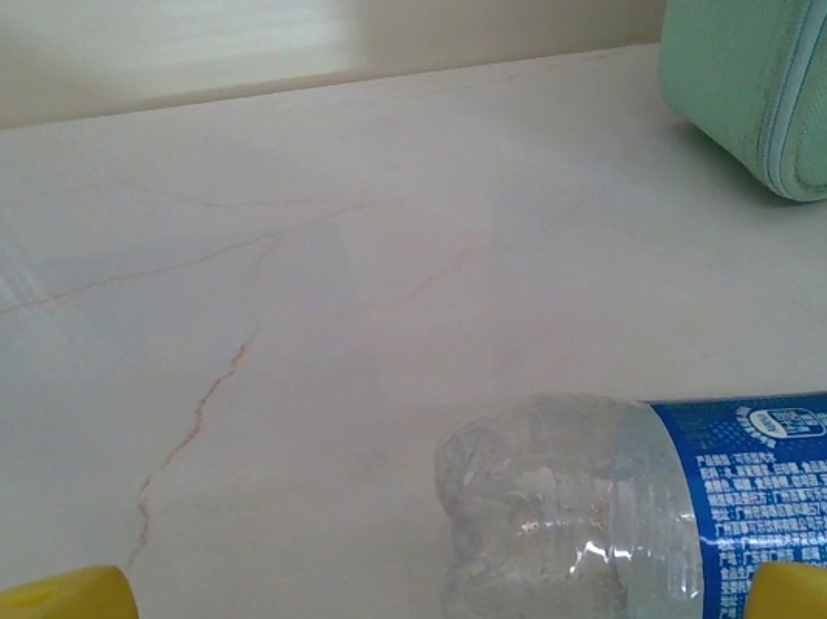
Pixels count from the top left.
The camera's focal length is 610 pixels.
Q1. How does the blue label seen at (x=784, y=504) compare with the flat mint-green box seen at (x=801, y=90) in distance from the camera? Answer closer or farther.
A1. Closer

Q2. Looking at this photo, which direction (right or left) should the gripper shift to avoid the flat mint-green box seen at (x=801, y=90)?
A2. Left

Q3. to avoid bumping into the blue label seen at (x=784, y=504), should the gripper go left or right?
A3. Left

